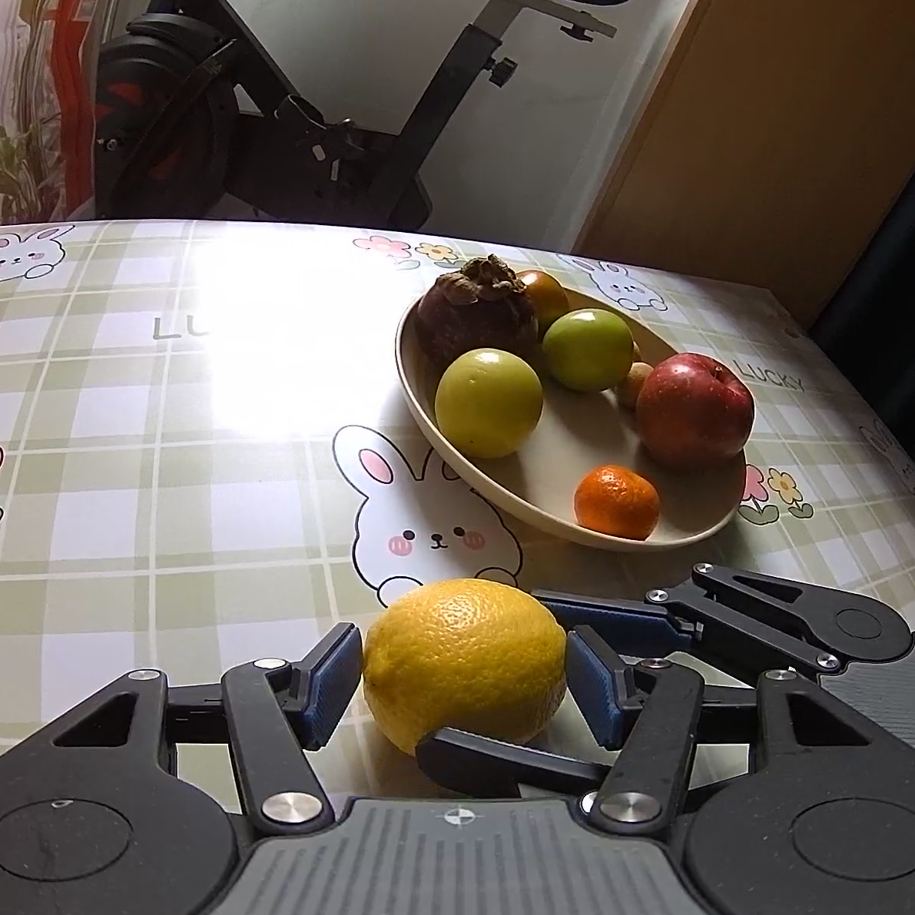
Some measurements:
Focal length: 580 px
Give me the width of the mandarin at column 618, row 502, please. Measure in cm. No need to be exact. ~4 centimeters
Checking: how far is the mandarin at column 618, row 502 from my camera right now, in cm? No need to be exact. ~23 centimeters
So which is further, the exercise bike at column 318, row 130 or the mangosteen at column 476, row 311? the exercise bike
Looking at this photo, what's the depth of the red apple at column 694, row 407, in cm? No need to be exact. ~25 centimeters
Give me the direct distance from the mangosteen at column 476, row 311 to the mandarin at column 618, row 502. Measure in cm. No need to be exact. ~11 centimeters
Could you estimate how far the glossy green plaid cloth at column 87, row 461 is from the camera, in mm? ~201 millimeters
